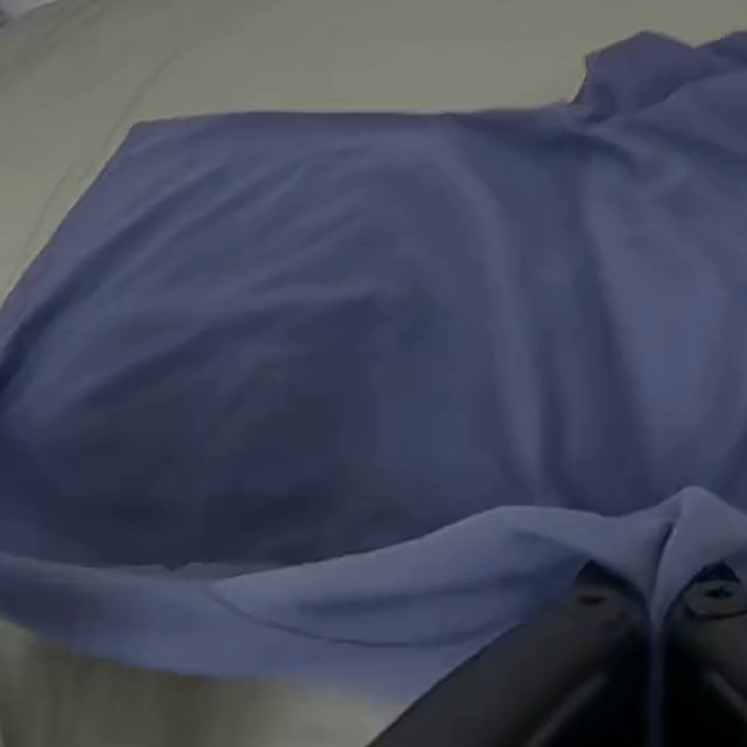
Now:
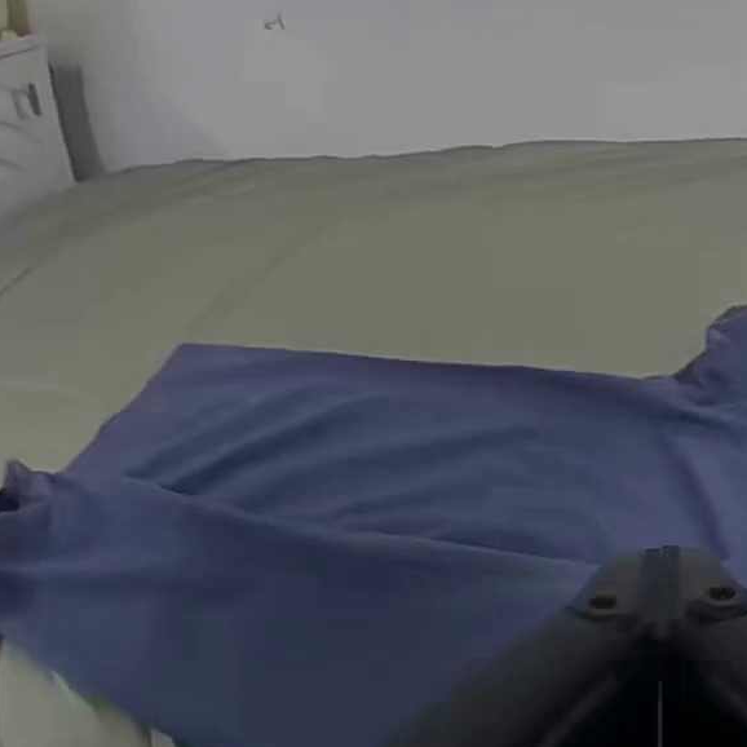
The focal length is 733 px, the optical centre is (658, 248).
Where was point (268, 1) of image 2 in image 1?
out of view
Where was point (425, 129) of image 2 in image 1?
out of view
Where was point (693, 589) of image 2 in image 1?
on the gripper
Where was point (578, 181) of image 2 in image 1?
out of view
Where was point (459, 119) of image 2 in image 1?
out of view
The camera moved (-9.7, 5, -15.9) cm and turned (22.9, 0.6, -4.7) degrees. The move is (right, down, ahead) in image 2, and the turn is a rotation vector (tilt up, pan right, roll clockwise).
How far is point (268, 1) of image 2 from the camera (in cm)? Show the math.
Match in image 1: out of view, so can't triangulate
Depth ≈ 127.6 cm
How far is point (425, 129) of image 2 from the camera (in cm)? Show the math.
Match in image 1: out of view, so can't triangulate
Depth ≈ 133.8 cm
